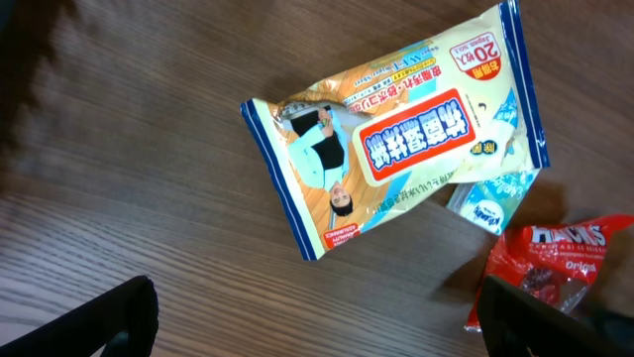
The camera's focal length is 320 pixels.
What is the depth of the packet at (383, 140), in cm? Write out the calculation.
Actual size ≈ 21.6 cm
Opposite edges: (274, 183), (531, 84)
Size in the image = sqrt((531 - 274)^2 + (183 - 84)^2) = 275 px
Depth = focal length * actual size / size in the image = 320 * 21.6 / 275 = 25.1 cm
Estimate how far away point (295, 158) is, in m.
0.232
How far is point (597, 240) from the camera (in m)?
0.291
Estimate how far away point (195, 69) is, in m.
0.244
